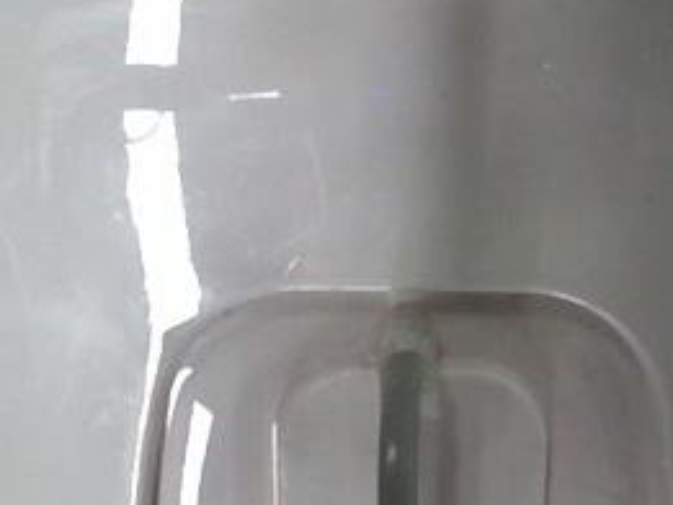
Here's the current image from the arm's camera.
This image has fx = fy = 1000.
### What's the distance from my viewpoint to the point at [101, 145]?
0.21 meters

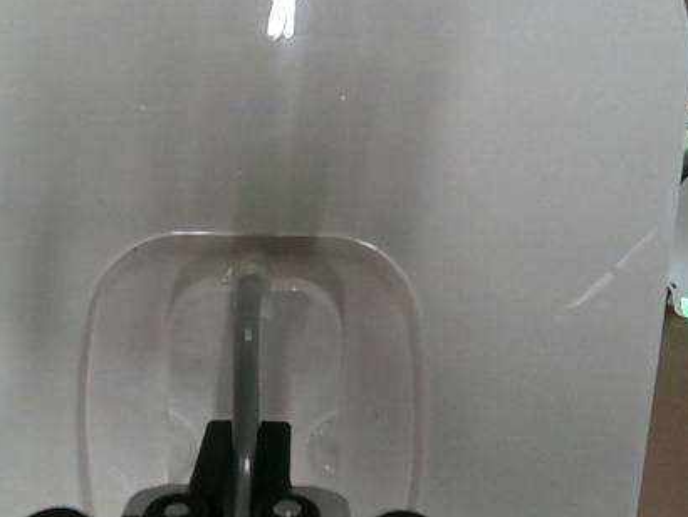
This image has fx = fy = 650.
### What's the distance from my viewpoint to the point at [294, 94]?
0.17 meters

